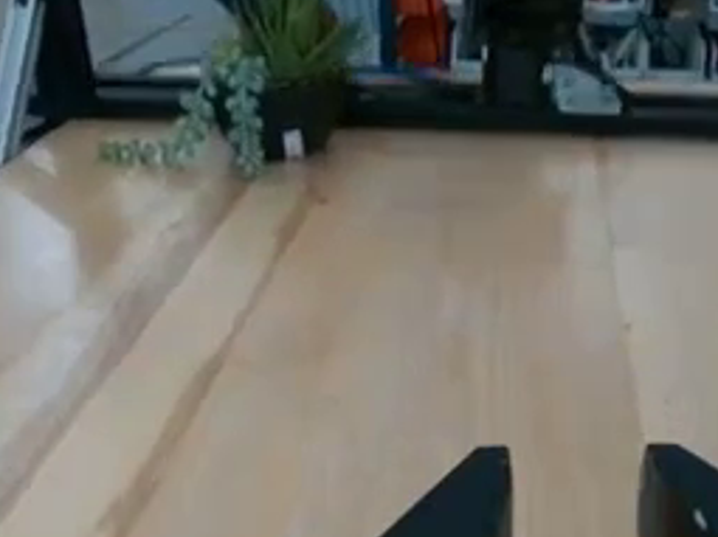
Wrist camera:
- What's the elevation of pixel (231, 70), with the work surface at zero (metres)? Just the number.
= 0.067
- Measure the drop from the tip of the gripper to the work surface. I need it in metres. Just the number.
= 0.156
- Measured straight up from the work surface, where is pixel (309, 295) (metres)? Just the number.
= 0.000
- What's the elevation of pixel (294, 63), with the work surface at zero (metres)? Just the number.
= 0.071
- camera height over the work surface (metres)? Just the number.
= 0.227
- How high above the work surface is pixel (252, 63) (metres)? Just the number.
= 0.072
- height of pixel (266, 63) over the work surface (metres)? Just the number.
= 0.071
